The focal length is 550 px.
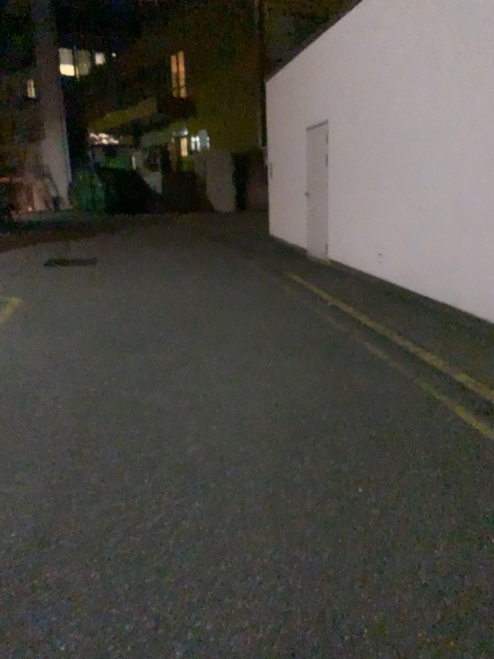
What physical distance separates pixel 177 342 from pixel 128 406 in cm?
132

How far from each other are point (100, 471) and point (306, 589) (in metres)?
1.24

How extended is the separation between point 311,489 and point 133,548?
2.77 feet

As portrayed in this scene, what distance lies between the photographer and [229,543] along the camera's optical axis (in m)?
2.16

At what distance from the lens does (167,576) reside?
6.52 ft

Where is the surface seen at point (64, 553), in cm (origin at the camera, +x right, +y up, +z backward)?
(-70, -89, -212)

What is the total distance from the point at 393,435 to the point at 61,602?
1.91 m

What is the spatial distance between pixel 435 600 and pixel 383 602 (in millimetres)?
179

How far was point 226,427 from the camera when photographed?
318 centimetres

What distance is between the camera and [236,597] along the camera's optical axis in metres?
1.89

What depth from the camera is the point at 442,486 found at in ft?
8.40

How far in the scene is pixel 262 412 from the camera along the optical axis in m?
3.38

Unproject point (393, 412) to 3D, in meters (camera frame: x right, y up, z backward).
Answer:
(0.91, -0.55, -3.37)

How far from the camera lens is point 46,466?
2.78 metres

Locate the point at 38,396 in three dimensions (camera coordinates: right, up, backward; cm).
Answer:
(-139, -50, -368)

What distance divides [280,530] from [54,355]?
2885 millimetres

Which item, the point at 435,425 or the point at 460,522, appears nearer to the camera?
the point at 460,522

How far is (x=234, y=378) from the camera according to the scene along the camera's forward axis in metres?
3.93

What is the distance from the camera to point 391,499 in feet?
8.05
